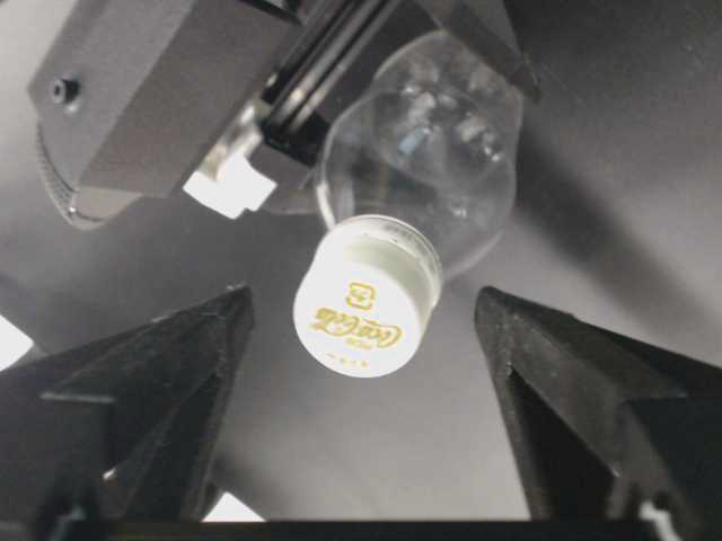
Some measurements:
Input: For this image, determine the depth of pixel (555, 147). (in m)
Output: 0.335
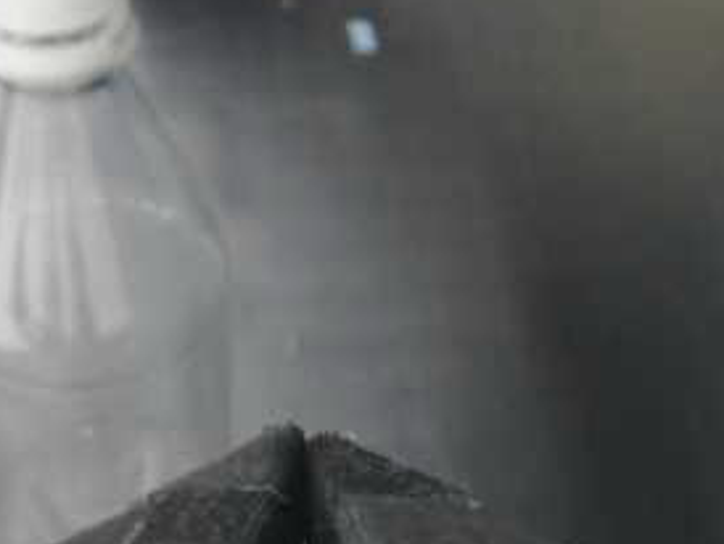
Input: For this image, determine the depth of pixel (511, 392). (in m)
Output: 0.506
